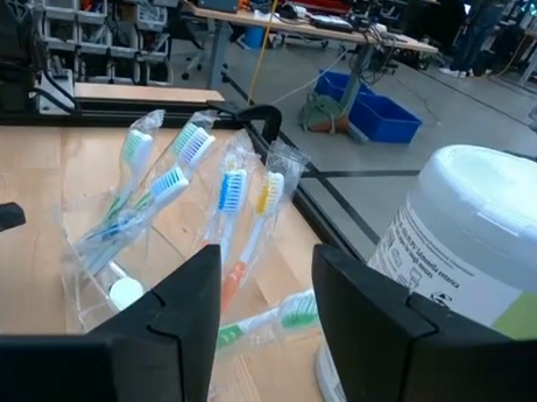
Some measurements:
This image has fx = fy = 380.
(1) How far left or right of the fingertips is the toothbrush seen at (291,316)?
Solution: 0.7 inches to the right.
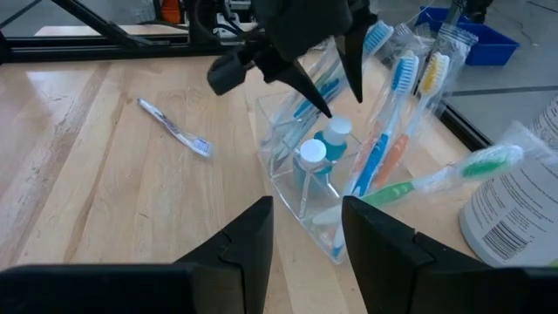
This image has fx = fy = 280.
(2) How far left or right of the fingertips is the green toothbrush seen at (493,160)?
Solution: 4.3 inches to the right.
